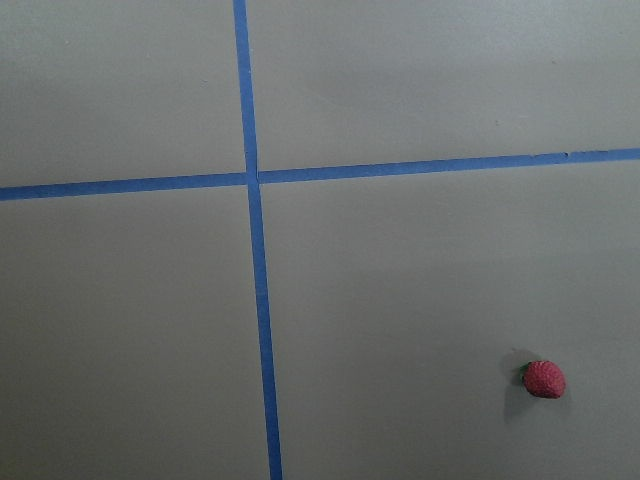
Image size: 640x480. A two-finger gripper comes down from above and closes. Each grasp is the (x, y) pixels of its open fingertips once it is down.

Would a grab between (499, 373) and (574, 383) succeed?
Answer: Yes

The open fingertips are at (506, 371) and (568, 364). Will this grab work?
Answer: Yes

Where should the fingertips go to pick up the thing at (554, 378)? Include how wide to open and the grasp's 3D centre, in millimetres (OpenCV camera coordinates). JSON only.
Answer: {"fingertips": [[523, 403], [552, 348]], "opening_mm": 52, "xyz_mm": [180, 110, 384]}

